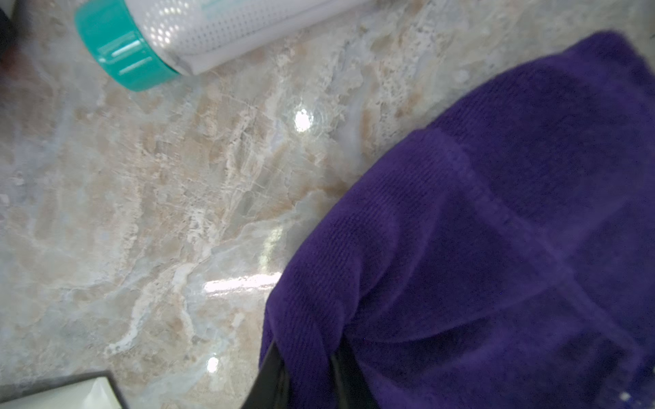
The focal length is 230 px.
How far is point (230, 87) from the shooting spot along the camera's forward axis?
0.105m

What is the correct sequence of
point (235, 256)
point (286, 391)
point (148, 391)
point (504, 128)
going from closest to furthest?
point (286, 391), point (504, 128), point (235, 256), point (148, 391)

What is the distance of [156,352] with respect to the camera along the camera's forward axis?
0.146m

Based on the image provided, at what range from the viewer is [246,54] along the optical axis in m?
0.101

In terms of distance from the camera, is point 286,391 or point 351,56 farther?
point 351,56

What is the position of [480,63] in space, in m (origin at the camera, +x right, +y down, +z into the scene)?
(0.068, -0.054, 0.094)

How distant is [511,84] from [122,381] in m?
0.267

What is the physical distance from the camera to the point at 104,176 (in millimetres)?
121

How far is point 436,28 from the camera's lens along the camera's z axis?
93mm

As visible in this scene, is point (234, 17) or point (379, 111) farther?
point (379, 111)

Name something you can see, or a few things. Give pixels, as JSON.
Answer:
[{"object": "purple cloth", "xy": [496, 247]}]

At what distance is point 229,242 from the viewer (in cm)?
12.4

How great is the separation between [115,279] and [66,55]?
0.363 ft

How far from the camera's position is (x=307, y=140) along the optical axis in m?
0.108

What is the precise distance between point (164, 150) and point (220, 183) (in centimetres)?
3.1

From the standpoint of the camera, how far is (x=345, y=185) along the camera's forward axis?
0.365 ft

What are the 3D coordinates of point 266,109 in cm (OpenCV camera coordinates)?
(-2.3, -4.1, 10.6)

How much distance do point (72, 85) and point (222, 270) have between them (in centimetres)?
11.2
